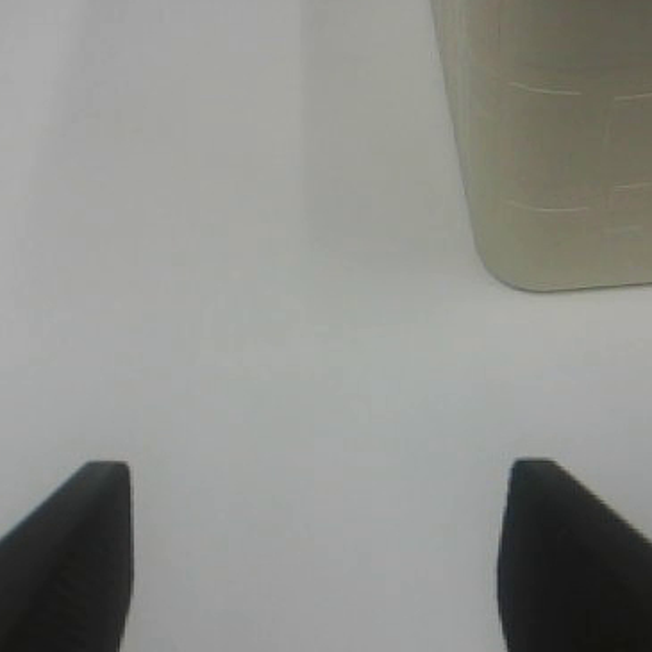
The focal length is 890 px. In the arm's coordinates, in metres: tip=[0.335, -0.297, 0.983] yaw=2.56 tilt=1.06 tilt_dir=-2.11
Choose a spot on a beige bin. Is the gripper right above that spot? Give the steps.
Beige bin: at (635, 129)
Going straight down, the gripper lands: below the picture
Error right in the picture ≈ 0.109 m
Error up in the picture ≈ 0.193 m
Picture right, in the arm's axes = (cos(yaw), sin(yaw)) = (cos(2.56), sin(2.56)) = (-0.836, 0.549)
Picture up, in the arm's axes = (-sin(yaw), cos(yaw)) = (-0.549, -0.836)
Move = error right * picture right + error up * picture up = 0.109 * (-0.836, 0.549) + 0.193 * (-0.549, -0.836) = (-0.197, -0.102) m
Target = tip + move = (0.335, -0.297) + (-0.197, -0.102) = (0.138, -0.399) m
Distance to move = sqrt((-0.197)^2 + (-0.102)^2) = 0.222 m
Lined up (within 0.02 m)? 0.222 >= 0.02, so no
